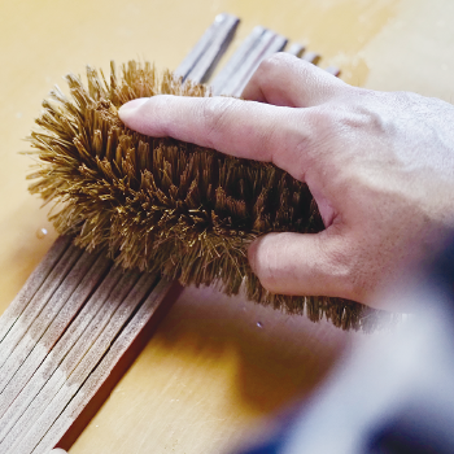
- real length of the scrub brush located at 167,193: 145 millimetres
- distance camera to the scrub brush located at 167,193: 244 millimetres
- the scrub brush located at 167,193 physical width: 70 millimetres
